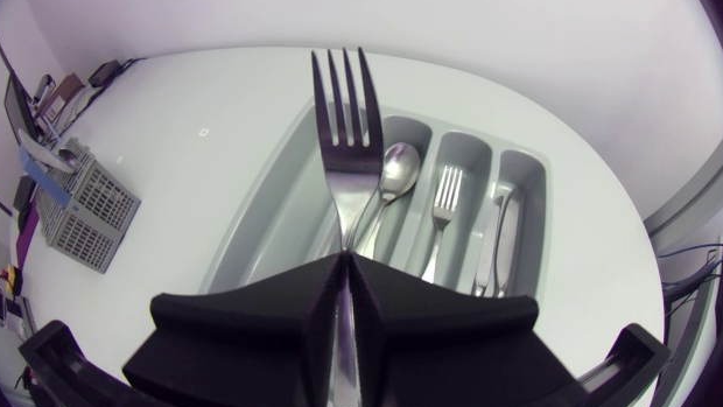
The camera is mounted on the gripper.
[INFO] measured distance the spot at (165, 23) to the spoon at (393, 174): 81 cm
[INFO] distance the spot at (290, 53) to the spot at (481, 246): 49 cm
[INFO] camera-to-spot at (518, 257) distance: 23 cm
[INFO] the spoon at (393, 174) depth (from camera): 28 cm
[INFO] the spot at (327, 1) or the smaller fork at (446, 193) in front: the smaller fork at (446, 193)
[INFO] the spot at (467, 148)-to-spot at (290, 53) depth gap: 20 cm
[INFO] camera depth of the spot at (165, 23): 48 cm
